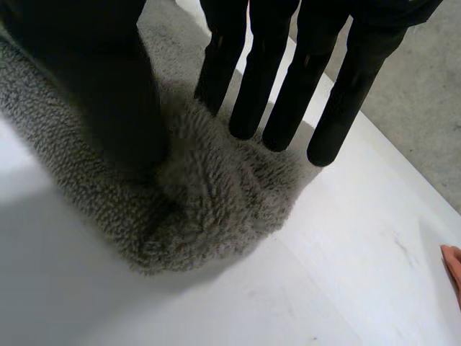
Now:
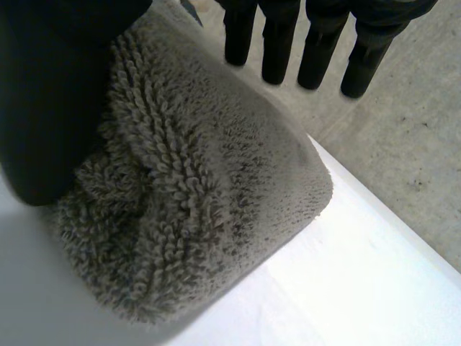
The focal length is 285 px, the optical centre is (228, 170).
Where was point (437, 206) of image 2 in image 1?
[385, 88]
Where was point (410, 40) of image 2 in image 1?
out of view
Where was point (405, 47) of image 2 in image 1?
out of view
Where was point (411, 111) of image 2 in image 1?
out of view
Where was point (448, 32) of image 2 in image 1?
out of view
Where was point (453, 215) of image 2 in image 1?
[398, 96]
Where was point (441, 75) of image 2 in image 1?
out of view
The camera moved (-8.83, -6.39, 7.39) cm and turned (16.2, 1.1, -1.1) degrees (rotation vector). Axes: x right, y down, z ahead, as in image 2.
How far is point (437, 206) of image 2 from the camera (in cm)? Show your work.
Match in image 1: (385, 88)
Lens distortion: small
Without the rotation = (385, 88) rotated by (-16.2, -1.1, 1.1) degrees = (373, 174)
Disparity in x = 373 - 437 = -64 px
Pixels from centre = 373 - 228 = 145 px
Depth = (focal length · move right - pixels from centre · move ahead) / disparity = (285 · (-8.83) - 145 · 7.39) / (-64) = (-2516.55 - 1071.55) / (-64) = -3588.1 / (-64) = 56.1 cm
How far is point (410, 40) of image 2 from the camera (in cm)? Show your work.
Match in image 1: out of view, so can't triangulate
Depth ≈ 56.5 cm
